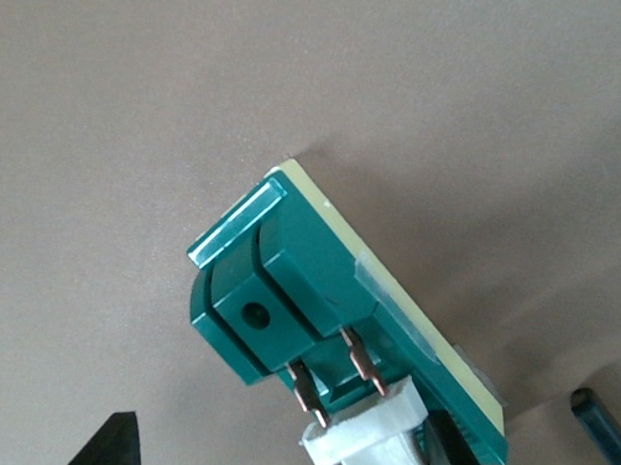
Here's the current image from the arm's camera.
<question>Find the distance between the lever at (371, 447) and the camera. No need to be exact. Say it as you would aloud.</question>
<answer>Fourteen centimetres.</answer>
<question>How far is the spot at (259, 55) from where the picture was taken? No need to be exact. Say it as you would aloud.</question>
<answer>Sixteen centimetres.</answer>
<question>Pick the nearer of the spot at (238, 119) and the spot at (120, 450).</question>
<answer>The spot at (120, 450).</answer>
